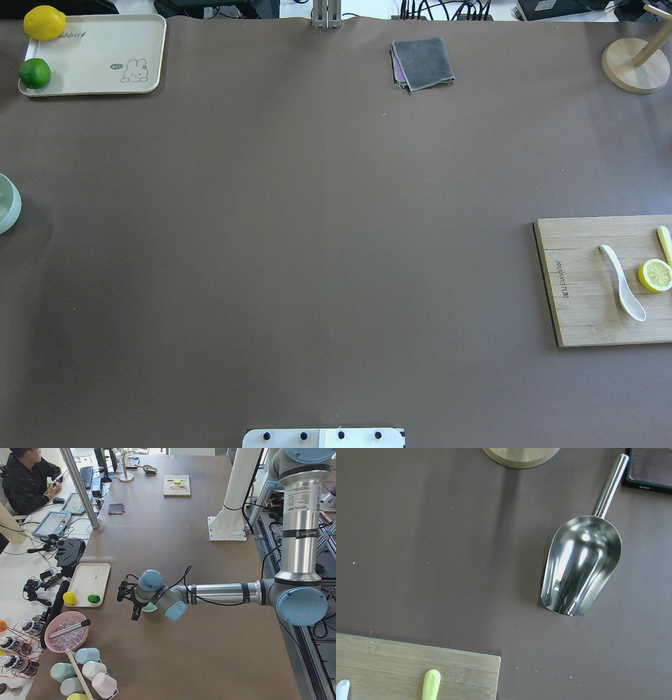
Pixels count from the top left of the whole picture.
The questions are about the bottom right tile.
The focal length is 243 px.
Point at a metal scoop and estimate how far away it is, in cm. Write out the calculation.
Location: (580, 570)
Edges: (565, 523), (621, 545)
Size in pixels = √((621 - 565)² + (545 - 523)²) = 60 px
Physical size ≈ 8.2 cm
Distance = focal length · physical size / size in pixels = 243 · 8.2 / 60 = 33.2 cm
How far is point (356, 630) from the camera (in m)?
0.367
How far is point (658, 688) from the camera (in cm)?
35.8
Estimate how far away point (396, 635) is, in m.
0.366
